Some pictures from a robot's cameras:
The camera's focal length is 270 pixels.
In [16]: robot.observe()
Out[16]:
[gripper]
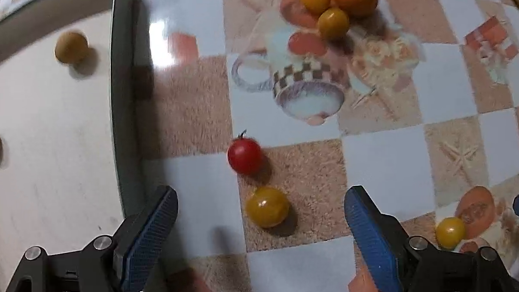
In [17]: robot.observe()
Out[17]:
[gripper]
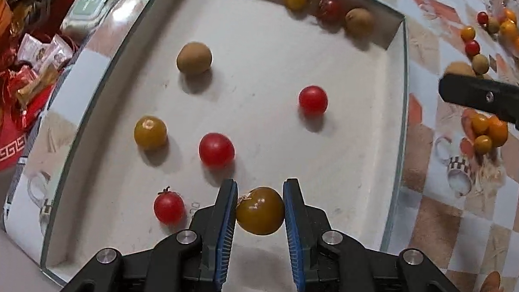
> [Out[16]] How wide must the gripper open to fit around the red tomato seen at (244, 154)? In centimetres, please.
2.0 cm
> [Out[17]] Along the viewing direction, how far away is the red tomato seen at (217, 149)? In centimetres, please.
16.0 cm
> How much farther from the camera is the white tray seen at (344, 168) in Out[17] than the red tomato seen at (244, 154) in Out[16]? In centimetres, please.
4.8 cm
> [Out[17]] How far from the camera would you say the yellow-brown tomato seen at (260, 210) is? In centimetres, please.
11.0 cm
